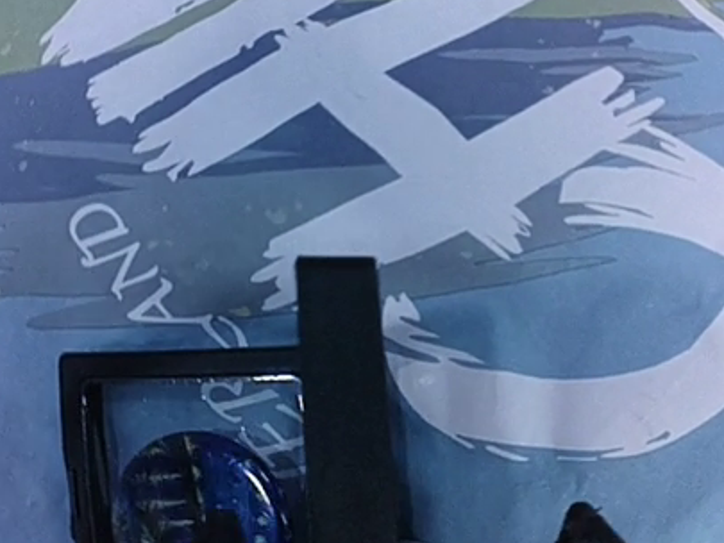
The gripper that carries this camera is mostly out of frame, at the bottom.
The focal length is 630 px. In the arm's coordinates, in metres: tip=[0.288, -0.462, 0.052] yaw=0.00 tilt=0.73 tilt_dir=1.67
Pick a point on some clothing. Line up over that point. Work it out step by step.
Clothing: at (603, 61)
Where the gripper would land: (401, 536)
Offset right in the image ≈ 0.051 m
Offset up in the image ≈ 0.104 m
Image right, in the arm's axes = (cos(yaw), sin(yaw)) = (cos(0.00), sin(0.00)) = (1.000, 0.000)
Image up, in the arm's axes = (-sin(yaw), cos(yaw)) = (0.000, 1.000)
Move = offset right × image right + offset up × image up = 0.051 × (1.000, 0.000) + 0.104 × (0.000, 1.000) = (0.051, 0.104) m
New position = tip + move = (0.288, -0.462) + (0.051, 0.104) = (0.339, -0.358) m
Length of the move = √(0.051² + 0.104²) = 0.116 m
Lined up before the move (within 0.02 m)? 0.116 ≥ 0.02, so no
